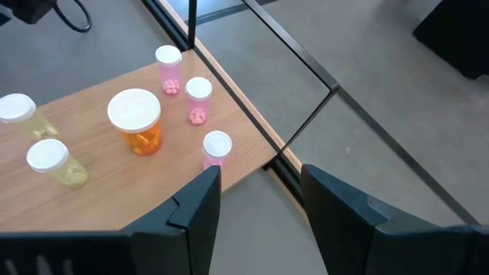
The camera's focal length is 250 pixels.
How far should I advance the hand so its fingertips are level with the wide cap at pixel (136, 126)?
11.0 centimeters from the fingertips.

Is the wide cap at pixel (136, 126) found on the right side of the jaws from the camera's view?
no

